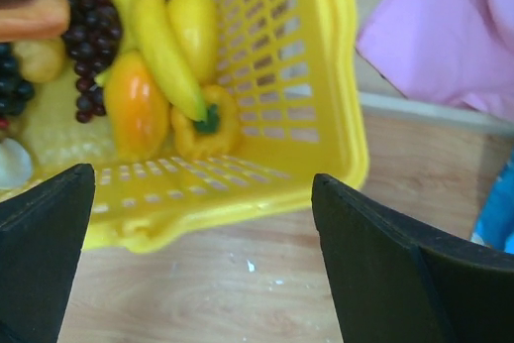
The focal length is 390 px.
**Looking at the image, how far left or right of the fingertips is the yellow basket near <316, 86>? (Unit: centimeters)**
Approximately 7.4cm to the right.

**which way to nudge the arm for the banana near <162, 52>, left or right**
The answer is left.

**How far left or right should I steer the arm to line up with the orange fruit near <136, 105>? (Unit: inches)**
Around 2.7in to the left.

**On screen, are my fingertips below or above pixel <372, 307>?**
The fingertips appear above pixel <372, 307> in the frame.

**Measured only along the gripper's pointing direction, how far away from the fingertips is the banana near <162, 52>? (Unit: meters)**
Approximately 0.203m.

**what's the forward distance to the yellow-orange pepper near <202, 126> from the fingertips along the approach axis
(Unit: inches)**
Around 6.5in to go.

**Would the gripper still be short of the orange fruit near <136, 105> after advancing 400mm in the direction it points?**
no

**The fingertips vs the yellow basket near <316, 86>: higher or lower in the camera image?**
In the camera image, the fingertips appear lower than the yellow basket near <316, 86>.

